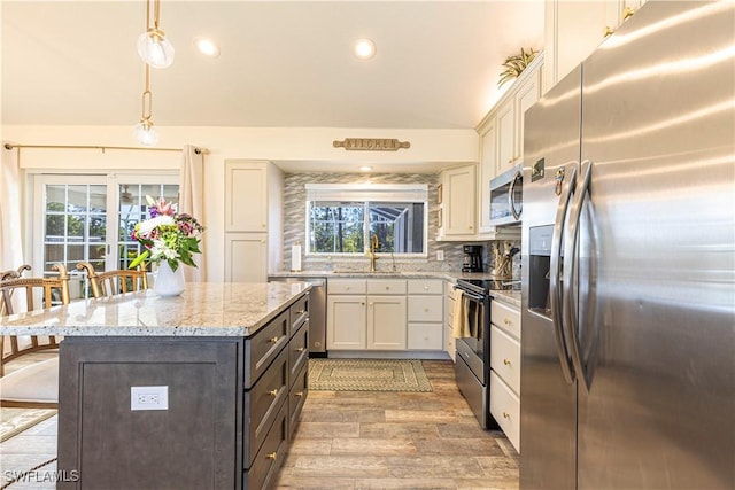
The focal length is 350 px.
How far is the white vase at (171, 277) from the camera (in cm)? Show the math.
Opposite edges: (165, 260), (165, 297)
True size ~ 19.7 cm
Apparent size = 297 - 260 = 37 px
Depth = focal length * true size / apparent size = 350 * 19.7 / 37 = 186.4 cm
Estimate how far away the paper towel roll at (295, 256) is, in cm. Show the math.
Opposite edges: (296, 243), (296, 272)
True size ~ 33.4 cm
Apparent size = 272 - 243 = 29 px
Depth = focal length * true size / apparent size = 350 * 33.4 / 29 = 403.1 cm
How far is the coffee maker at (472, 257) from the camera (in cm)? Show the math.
Opposite edges: (472, 244), (472, 272)
True size ~ 31.3 cm
Apparent size = 272 - 244 = 28 px
Depth = focal length * true size / apparent size = 350 * 31.3 / 28 = 391.2 cm
